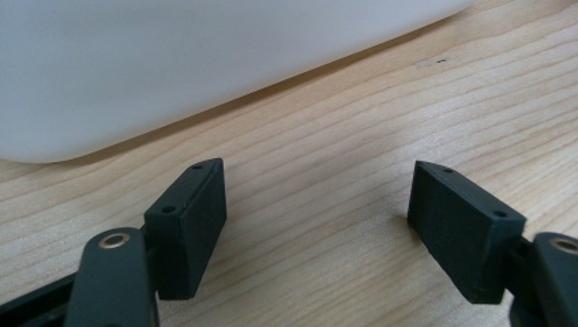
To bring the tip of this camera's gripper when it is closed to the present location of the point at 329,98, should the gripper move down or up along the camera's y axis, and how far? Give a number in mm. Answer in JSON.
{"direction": "up", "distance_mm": 37}

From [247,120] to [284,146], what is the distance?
2.1 cm

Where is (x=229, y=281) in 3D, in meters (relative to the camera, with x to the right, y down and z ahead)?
(-0.020, 0.039, 0.097)

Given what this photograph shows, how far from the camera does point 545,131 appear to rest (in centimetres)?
12.5

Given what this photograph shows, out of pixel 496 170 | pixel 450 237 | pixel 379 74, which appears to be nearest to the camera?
pixel 450 237

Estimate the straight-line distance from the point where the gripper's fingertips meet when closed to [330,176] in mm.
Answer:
7

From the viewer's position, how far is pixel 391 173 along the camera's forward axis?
0.380 ft

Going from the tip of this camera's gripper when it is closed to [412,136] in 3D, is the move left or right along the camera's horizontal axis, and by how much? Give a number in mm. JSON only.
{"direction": "right", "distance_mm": 42}

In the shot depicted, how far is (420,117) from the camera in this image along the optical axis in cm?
12.9

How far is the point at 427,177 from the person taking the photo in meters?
0.085

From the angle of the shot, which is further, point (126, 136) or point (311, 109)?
point (311, 109)

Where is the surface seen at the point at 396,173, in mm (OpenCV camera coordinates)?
(42, 4, 116)

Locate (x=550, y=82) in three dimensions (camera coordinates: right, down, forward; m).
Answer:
(0.123, -0.039, 0.139)

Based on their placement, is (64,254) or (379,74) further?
(379,74)

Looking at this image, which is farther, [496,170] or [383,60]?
[383,60]

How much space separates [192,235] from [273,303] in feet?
0.142

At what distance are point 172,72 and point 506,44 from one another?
164mm

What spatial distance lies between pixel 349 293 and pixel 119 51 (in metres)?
0.102

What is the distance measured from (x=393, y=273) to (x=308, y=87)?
86 mm

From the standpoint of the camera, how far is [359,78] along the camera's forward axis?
140 millimetres

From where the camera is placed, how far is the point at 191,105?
0.368ft

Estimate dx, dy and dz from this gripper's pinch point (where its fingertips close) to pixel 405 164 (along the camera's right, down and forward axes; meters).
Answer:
(0.037, -0.007, 0.004)

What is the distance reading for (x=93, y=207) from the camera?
0.358ft

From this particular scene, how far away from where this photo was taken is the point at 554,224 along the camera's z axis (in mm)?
106

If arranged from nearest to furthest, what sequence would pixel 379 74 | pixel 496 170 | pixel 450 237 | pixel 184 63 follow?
pixel 450 237
pixel 184 63
pixel 496 170
pixel 379 74

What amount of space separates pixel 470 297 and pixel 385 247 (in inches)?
1.40

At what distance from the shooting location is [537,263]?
0.183ft
